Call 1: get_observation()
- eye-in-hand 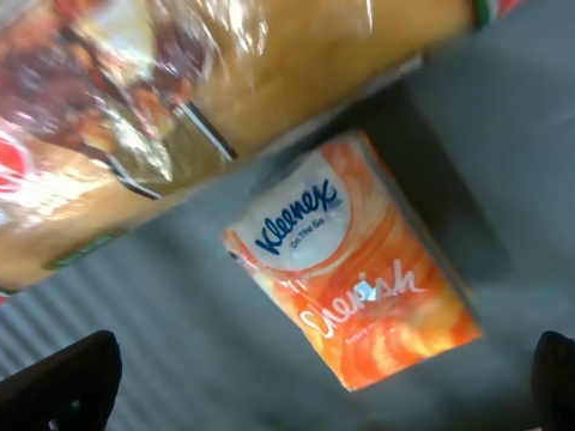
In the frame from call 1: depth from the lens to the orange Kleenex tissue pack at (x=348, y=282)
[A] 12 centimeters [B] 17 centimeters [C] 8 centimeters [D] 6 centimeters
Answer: [A] 12 centimeters
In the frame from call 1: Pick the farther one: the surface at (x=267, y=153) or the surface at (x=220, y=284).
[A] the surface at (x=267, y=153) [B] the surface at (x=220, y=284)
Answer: [B] the surface at (x=220, y=284)
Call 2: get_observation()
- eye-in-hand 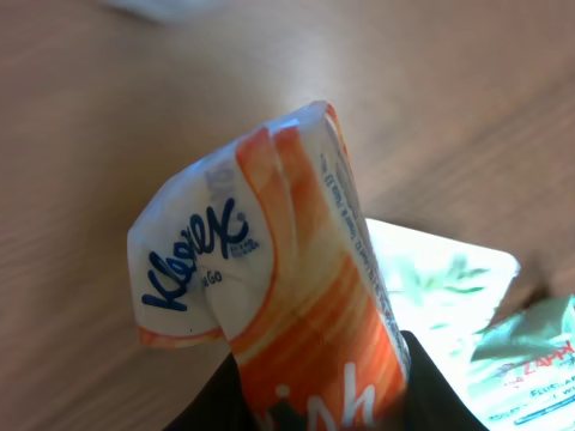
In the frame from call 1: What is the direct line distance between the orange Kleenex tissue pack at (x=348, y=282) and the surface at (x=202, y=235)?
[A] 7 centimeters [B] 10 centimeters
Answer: [A] 7 centimeters
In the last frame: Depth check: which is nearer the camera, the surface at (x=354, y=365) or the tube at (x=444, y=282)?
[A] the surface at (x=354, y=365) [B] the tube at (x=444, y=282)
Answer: [A] the surface at (x=354, y=365)
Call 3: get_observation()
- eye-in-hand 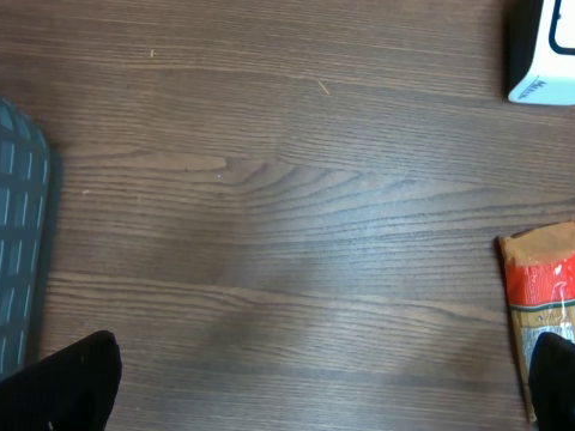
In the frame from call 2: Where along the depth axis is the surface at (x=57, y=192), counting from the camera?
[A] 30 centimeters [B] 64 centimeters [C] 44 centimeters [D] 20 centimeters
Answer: [D] 20 centimeters
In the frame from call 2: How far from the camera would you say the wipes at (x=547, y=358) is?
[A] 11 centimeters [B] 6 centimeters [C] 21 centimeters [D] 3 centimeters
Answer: [C] 21 centimeters
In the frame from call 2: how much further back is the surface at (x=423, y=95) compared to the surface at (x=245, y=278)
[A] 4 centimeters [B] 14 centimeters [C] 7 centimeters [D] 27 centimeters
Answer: [B] 14 centimeters
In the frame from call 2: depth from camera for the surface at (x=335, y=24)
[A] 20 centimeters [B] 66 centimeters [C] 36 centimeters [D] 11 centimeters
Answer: [A] 20 centimeters
